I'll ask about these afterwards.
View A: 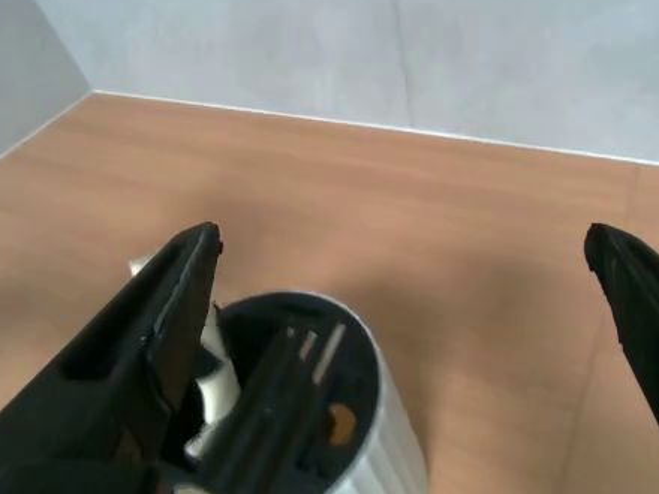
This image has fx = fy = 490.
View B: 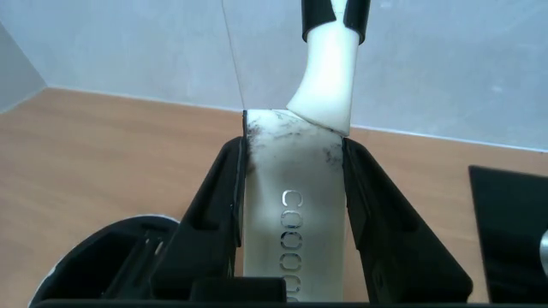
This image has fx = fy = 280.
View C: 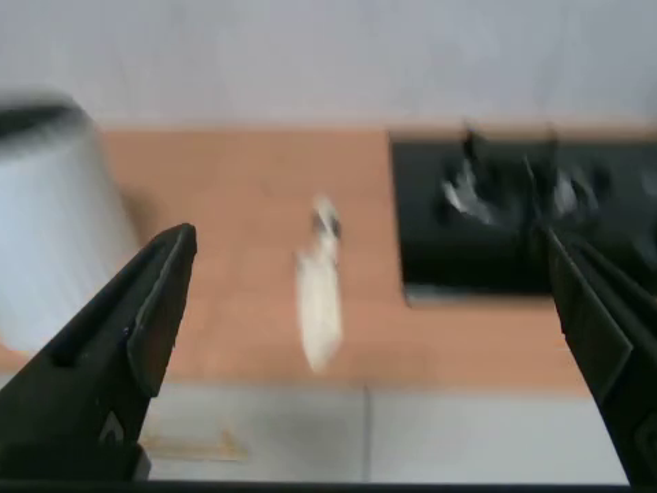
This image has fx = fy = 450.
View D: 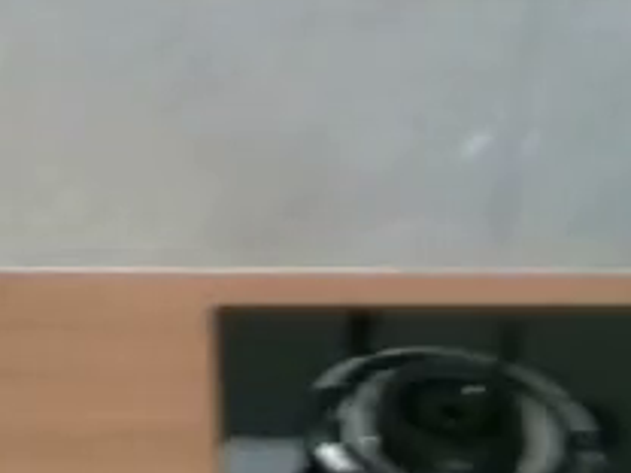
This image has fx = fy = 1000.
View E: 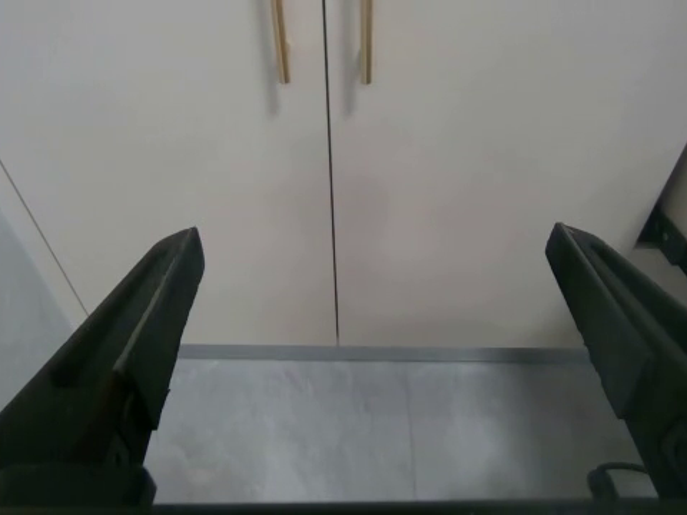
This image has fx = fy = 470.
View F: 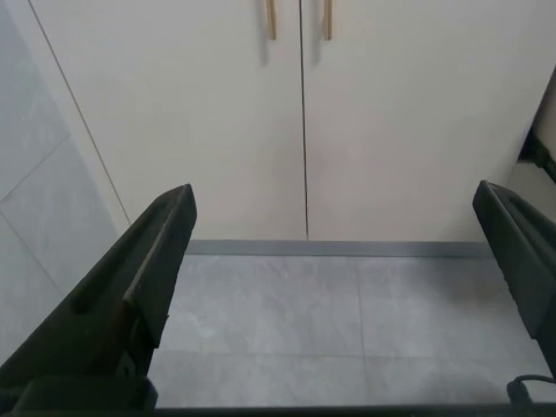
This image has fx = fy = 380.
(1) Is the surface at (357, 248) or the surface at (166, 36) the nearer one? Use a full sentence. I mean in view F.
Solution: Out of the surface at (357, 248) and the surface at (166, 36), closest to the camera is the surface at (166, 36).
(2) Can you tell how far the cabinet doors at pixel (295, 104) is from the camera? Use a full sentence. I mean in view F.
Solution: The cabinet doors at pixel (295, 104) sit 68.5 cm from the camera.
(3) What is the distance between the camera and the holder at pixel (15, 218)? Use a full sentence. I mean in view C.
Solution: The camera sees the holder at pixel (15, 218) at a depth of 34.7 cm.
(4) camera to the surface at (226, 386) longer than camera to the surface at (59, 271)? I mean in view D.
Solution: no
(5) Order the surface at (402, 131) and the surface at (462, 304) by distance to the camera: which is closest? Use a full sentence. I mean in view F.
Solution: Of the surface at (402, 131) and the surface at (462, 304), the one in front from the camera's view is the surface at (402, 131).
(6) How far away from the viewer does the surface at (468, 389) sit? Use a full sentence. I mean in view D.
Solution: The range from the camera to the surface at (468, 389) is 78.7 cm.
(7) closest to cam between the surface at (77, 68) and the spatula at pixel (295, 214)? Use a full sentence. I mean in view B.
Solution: Of the surface at (77, 68) and the spatula at pixel (295, 214), the lower depth value goes to the spatula at pixel (295, 214).
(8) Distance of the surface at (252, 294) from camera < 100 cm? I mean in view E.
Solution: yes
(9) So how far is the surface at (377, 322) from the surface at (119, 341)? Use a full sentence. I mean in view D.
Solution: A straight line from the surface at (377, 322) to the surface at (119, 341) would be 22.9 cm long.
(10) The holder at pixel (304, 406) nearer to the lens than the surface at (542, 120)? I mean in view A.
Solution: yes
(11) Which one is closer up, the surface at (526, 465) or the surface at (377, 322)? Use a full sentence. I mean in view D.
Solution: Between the surface at (526, 465) and the surface at (377, 322), the lens is nearest to the surface at (526, 465).
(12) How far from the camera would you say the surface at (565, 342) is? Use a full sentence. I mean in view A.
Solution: From where the picture was taken, the surface at (565, 342) is about 47.3 cm away.
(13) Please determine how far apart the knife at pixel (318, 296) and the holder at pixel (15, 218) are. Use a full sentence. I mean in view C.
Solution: Between the knife at pixel (318, 296) and the holder at pixel (15, 218), the distance is 27.9 cm.
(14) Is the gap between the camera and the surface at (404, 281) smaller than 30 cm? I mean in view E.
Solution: no
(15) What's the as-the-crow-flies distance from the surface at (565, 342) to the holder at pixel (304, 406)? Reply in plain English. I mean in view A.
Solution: Straight-line distance, the surface at (565, 342) to the holder at pixel (304, 406): 31.9 cm.
